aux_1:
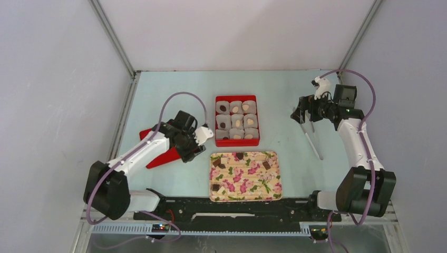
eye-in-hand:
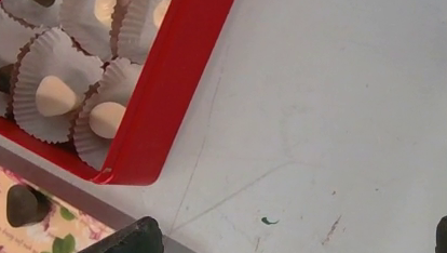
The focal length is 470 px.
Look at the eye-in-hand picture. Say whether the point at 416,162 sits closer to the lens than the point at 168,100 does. yes
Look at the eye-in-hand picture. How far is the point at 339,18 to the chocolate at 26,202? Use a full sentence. A straight line from the point at 339,18 to the chocolate at 26,202 would be 27.7 cm long.
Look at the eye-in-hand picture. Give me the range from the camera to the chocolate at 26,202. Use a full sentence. The range from the camera to the chocolate at 26,202 is 38.6 cm.
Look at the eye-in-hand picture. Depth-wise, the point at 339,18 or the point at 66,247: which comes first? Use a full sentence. Comparing the point at 339,18 with the point at 66,247, the nearer to the camera is the point at 339,18.
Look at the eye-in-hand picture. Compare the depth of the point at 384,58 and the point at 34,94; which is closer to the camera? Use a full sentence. Between the point at 384,58 and the point at 34,94, the one more in the foreground is the point at 384,58.
